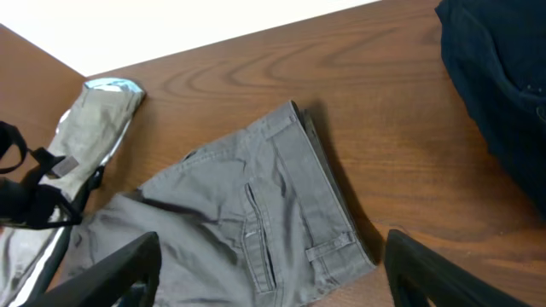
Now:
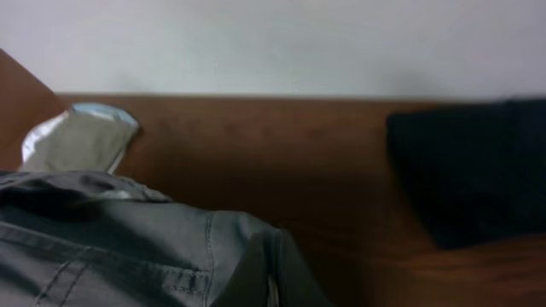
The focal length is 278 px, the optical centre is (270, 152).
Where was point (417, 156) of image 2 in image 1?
[497, 47]
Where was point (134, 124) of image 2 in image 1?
[139, 92]
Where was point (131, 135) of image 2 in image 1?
[136, 103]
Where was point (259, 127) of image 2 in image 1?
[261, 66]
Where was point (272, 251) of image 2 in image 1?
on the gripper
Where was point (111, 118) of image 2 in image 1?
[119, 90]
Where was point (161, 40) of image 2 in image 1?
out of view
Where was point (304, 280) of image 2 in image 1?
on the gripper
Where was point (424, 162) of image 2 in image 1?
[513, 54]
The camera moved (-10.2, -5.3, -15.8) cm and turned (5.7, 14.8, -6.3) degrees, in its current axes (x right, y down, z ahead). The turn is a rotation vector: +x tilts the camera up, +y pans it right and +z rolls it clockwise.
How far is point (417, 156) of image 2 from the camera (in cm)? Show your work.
In image 1: (497, 47)
Lens distortion: small
Corrected for the turn = (497, 47) rotated by (-5.7, -14.8, 6.3) degrees = (399, 108)
Parallax in y = 108 − 156 = -48 px
Pixels from centre = 108 − 152 = -44 px
Depth = (focal length × move down − pixels from centre × move ahead) ÷ parallax = (278 × (-5.3) − (-44) × (-15.8)) ÷ (-48) = (-1473.4 − 695.2) ÷ (-48) = -2168.6 ÷ (-48) = 45.2 cm
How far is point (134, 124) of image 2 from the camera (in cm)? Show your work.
In image 1: (139, 92)
Lens distortion: small
Corrected for the turn = (139, 92) rotated by (-5.7, -14.8, 6.3) degrees = (49, 92)
Parallax in x = 49 − 134 = -85 px
Pixels from centre = 49 − 270 = -221 px
Depth = (focal length × move right − pixels from centre × move ahead) ÷ parallax = (278 × (-10.2) − (-221) × (-15.8)) ÷ (-85) = (-2835.6 − 3491.8) ÷ (-85) = -6327.4 ÷ (-85) = 74.4 cm
